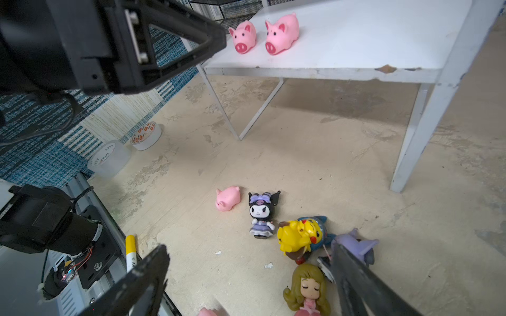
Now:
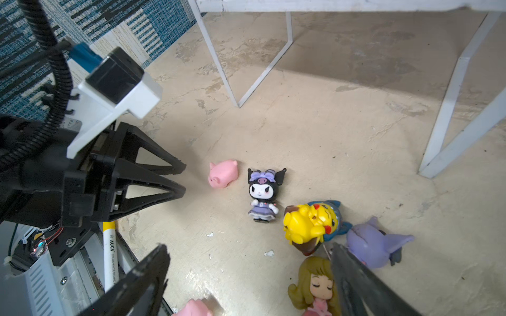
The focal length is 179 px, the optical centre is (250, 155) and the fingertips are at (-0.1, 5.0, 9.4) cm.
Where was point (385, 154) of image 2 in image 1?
[362, 174]
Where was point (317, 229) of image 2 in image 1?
[304, 240]
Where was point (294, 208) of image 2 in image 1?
[285, 223]
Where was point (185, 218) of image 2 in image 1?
[196, 239]
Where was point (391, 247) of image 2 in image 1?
[362, 251]
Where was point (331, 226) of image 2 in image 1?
[316, 237]
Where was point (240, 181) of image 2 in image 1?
[242, 204]
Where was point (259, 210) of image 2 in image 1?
[258, 227]
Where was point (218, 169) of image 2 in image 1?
[223, 194]
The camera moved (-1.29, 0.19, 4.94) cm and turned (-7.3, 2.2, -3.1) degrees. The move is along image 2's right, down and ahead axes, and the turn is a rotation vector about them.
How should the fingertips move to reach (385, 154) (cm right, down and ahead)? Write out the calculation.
In image 1: (362, 174)
Lens distortion: small
Corrected for the turn = (362, 174) rotated by (7.3, -2.2, 3.1) degrees = (351, 157)
Parallax in x = 351 - 385 = -34 px
Pixels from centre = 351 - 250 = 101 px
Depth = (focal length * move right - pixels from centre * move ahead) / parallax = (179 * (-1.29) - 101 * 4.94) / (-34) = (-230.91 - 498.94) / (-34) = -729.85 / (-34) = 21.5 cm
Right of the camera = (x - centre x) * depth / focal length = (385 - 250) * 21.5 / 179 = 16.2 cm
Down from the camera = (y - centre y) * depth / focal length = (154 - 155) * 21.5 / 179 = -0.1 cm
Offset = (right, down, depth) - fingertips = (16.2, -0.1, 21.5) - (-0.1, 5.0, 9.4) = (16.3, -5.1, 12.1) cm
Would closing now pinch that exact spot? no
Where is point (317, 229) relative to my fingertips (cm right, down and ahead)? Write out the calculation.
In image 1: (304, 240)
Lens distortion: small
Corrected for the turn = (304, 240) rotated by (7.3, -2.2, 3.1) degrees = (290, 215)
Parallax in x = 290 - 317 = -27 px
Pixels from centre = 290 - 250 = 40 px
Depth = (focal length * move right - pixels from centre * move ahead) / parallax = (179 * (-1.29) - 40 * 4.94) / (-27) = (-230.91 - 197.6) / (-27) = -428.51 / (-27) = 15.9 cm
Right of the camera ~ 6.0 cm
Down from the camera ~ 6.2 cm
Offset = (right, down, depth) - fingertips = (6.0, 6.2, 15.9) - (-0.1, 5.0, 9.4) = (6.1, 1.2, 6.5) cm
Would closing now pinch that exact spot? no
